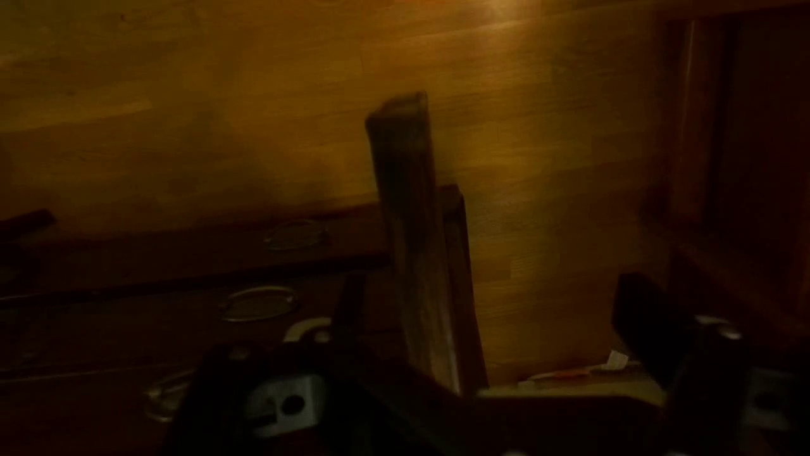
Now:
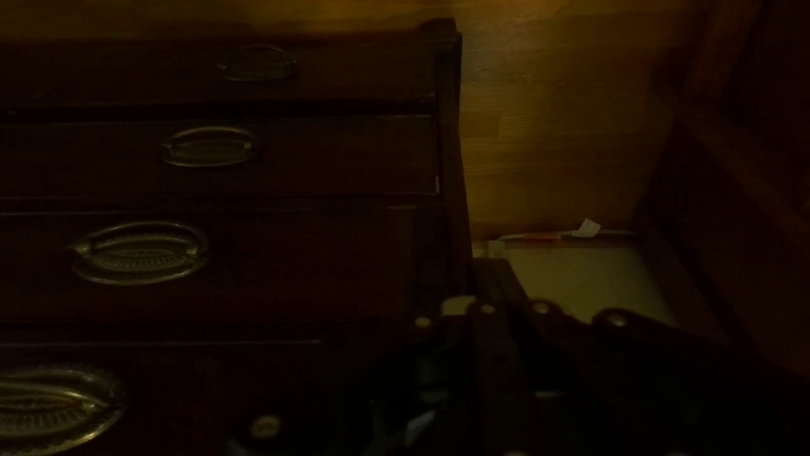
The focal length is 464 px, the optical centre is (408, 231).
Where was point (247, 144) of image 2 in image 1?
[288, 298]
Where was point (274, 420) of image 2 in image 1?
on the gripper
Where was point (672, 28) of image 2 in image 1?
[644, 172]
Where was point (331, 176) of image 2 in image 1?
[360, 317]
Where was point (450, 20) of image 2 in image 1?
[454, 186]
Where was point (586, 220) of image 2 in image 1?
[612, 352]
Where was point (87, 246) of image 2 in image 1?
[158, 391]
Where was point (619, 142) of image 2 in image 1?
[625, 273]
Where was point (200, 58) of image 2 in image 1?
[248, 235]
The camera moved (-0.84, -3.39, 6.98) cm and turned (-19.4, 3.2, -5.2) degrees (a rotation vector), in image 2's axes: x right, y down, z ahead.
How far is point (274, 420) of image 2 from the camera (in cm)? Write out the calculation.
Same point in image 1: it moves with the camera, so can't triangulate
Depth ≈ 8.6 cm
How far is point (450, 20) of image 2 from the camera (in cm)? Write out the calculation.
Same point in image 1: (454, 186)
Lens distortion: small
Corrected for the turn = (454, 186) rotated by (19.4, -3.2, 5.2) degrees = (443, 20)
Shift in x = 443 − 450 = -7 px, too small to triangulate
Depth ≈ 79.5 cm
